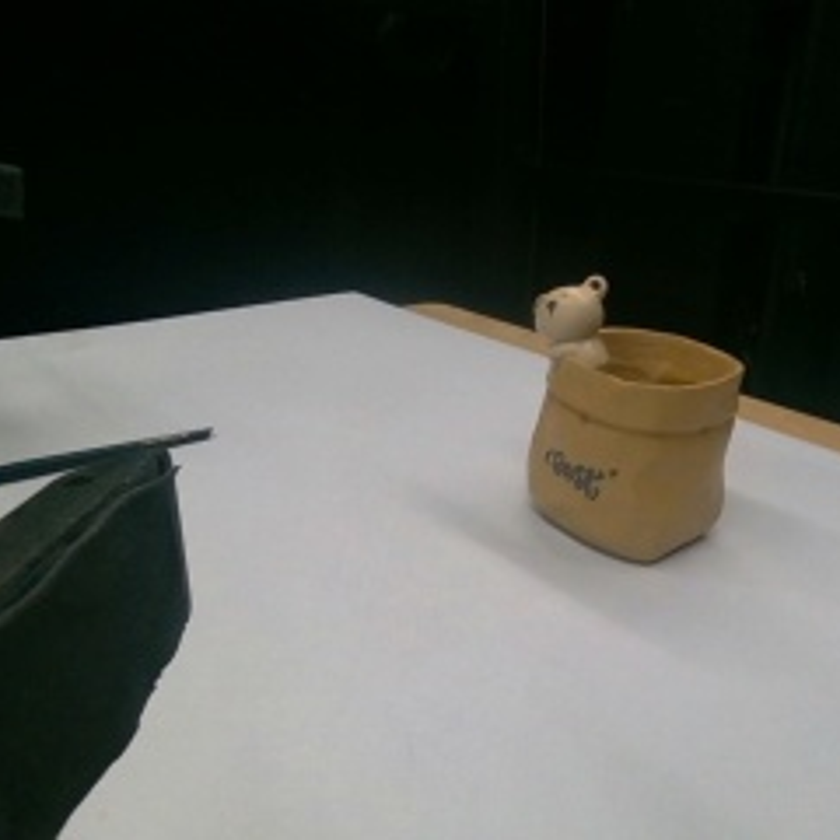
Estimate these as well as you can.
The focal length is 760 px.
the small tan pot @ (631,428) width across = 7.6 centimeters
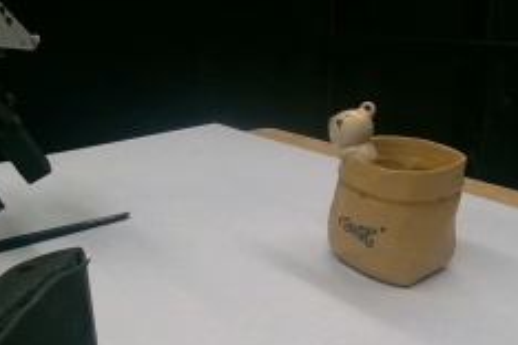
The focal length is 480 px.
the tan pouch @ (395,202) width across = 7.6 centimeters
